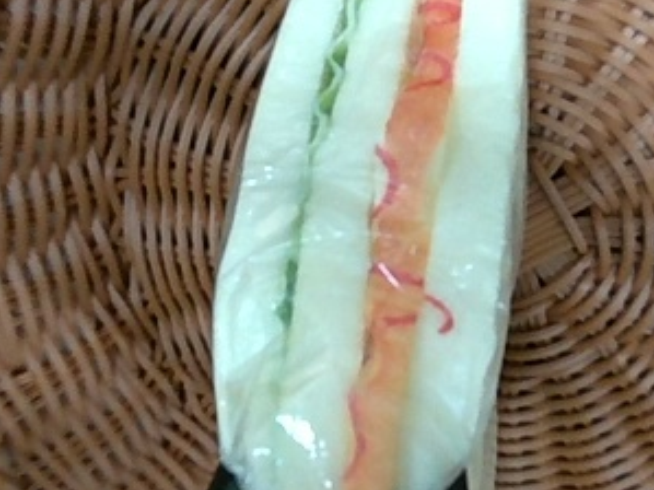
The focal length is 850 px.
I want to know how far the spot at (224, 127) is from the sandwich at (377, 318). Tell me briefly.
Roughly 105 mm in a straight line.

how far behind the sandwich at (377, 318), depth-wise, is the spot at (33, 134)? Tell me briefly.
Roughly 83 mm farther from the camera.

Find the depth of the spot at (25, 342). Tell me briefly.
Close to 232 mm.

